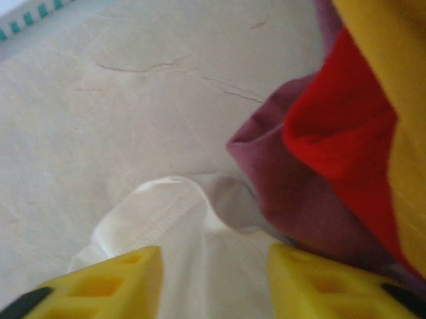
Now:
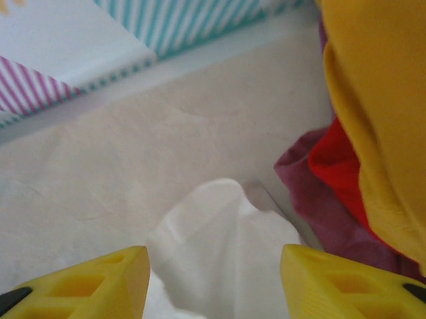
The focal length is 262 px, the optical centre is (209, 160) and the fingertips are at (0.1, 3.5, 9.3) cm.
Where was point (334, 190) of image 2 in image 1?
[328, 181]
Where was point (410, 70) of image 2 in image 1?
out of view
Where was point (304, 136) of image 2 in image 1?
[279, 92]
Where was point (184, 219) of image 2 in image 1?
[123, 233]
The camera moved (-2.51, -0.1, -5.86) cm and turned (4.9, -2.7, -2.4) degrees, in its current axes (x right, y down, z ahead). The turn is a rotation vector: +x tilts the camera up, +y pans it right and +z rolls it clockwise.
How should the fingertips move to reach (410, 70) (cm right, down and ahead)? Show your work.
Same point in image 1: out of view, so can't triangulate
Depth ≈ 7.9 cm
Right of the camera = (x - centre x) × depth / focal length = (410 - 209) × 7.9 / 262 = 6.1 cm
Down from the camera = (y - centre y) × depth / focal length = (70 - 160) × 7.9 / 262 = -2.7 cm
Offset = (right, down, depth) - fingertips = (6.1, -2.7, 7.9) - (0.1, 3.5, 9.3) = (6.0, -6.2, -1.4) cm
Between the fingers? no
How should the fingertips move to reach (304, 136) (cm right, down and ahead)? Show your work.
Same point in image 1: (279, 92)
Lens distortion: small
With the camera's turn undone = (279, 92) rotated by (-4.9, 2.7, 2.4) degrees = (293, 118)
Shift in y = 118 - 136 = -18 px
Pixels from centre = 118 - 160 = -42 px
Depth = (focal length × move down - pixels from centre × move ahead) / shift = (262 × (-0.1) - (-42) × (-5.86)) / (-18) = (-26.2 - 246.12) / (-18) = -272.32 / (-18) = 15.1 cm
Right of the camera = (x - centre x) × depth / focal length = (304 - 209) × 15.1 / 262 = 5.5 cm
Down from the camera = (y - centre y) × depth / focal length = (136 - 160) × 15.1 / 262 = -1.4 cm
Offset = (right, down, depth) - fingertips = (5.5, -1.4, 15.1) - (0.1, 3.5, 9.3) = (5.4, -4.9, 5.8) cm
Between the fingers? no
